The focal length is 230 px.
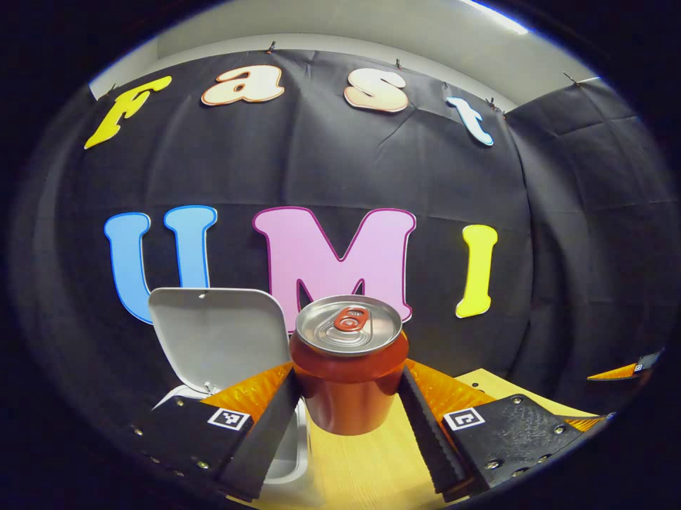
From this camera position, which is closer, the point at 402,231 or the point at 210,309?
the point at 210,309

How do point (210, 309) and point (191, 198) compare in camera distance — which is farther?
point (191, 198)

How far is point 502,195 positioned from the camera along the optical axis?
22.68 inches

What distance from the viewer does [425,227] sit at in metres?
0.519

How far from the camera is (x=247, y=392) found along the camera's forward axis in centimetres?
9.0

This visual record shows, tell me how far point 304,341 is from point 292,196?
425mm

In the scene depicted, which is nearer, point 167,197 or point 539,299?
point 167,197

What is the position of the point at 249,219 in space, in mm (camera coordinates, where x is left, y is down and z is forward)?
(194, -86, 450)

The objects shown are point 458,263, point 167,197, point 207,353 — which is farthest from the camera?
point 458,263

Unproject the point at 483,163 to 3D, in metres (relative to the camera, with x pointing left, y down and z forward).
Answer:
(-0.450, -0.337, 0.565)

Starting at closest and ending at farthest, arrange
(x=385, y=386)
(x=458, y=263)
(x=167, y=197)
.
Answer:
1. (x=385, y=386)
2. (x=167, y=197)
3. (x=458, y=263)

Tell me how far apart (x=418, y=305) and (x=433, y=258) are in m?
0.138

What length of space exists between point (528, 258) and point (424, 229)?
18.63 inches

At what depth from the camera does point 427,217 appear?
521 mm

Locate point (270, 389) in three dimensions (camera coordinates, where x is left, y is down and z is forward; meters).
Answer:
(0.038, 0.080, 0.096)

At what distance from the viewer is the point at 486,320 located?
573mm

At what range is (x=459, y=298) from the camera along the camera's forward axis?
544 mm

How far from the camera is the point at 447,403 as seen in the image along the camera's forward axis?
7.4 centimetres

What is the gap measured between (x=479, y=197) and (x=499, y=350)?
0.620 m

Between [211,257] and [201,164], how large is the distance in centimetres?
25.5

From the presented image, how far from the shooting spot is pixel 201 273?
42.6cm

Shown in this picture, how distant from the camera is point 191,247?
0.419 metres
